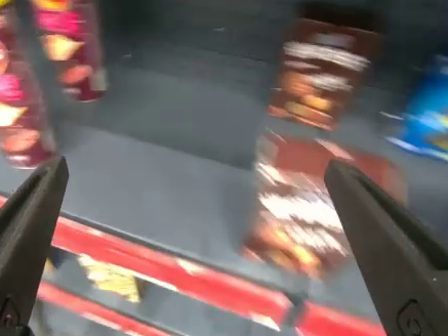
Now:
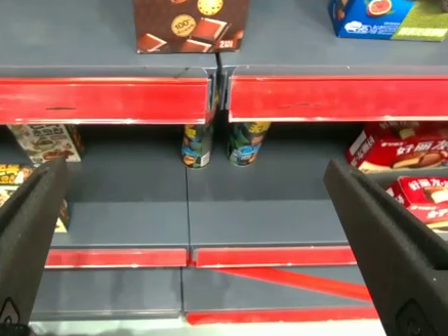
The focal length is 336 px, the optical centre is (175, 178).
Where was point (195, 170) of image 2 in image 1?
hidden
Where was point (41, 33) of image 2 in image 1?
[171, 217]
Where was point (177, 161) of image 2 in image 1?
hidden
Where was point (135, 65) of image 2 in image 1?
[233, 271]
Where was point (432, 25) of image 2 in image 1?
out of view
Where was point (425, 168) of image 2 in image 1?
out of view
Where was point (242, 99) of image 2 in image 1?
[313, 324]
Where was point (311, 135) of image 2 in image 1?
hidden
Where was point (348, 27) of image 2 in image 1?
hidden
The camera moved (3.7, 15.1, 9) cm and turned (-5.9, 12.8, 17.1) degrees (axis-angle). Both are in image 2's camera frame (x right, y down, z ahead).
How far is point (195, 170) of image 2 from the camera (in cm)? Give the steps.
Match in image 1: hidden, so can't triangulate
Depth by eye ≈ 65.0 cm
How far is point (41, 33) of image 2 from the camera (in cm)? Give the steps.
Match in image 1: (171, 217)
Lens distortion: small
Without the rotation = (171, 217) rotated by (5.9, -12.8, -17.1) degrees = (103, 194)
Disparity in y = 194 - 33 = 161 px
Pixels from centre = 194 - 178 = 16 px
Depth = (focal length * move down - pixels from centre * move ahead) / disparity = (336 * 15.1 - 16 * 9) / 161 = (5073.6 - 144) / 161 = 4929.6 / 161 = 30.6 cm
